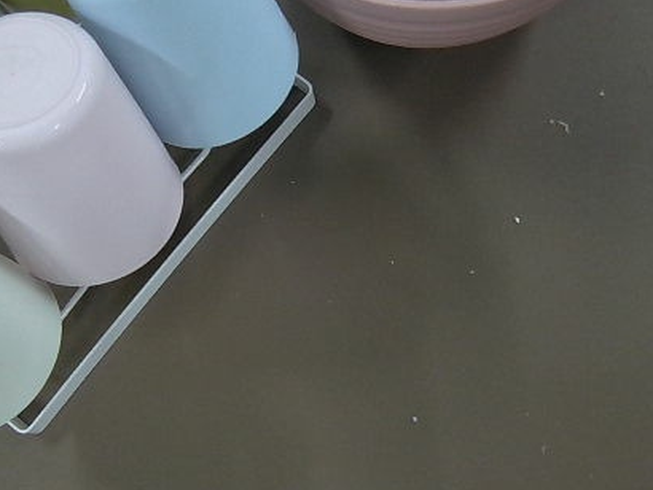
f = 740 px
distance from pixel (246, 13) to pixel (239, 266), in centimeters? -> 14.7cm
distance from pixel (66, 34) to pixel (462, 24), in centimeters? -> 16.7cm
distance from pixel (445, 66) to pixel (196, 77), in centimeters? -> 17.5cm
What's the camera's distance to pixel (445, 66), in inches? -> 16.1in
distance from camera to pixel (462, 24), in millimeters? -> 327mm
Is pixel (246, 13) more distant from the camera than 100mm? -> yes
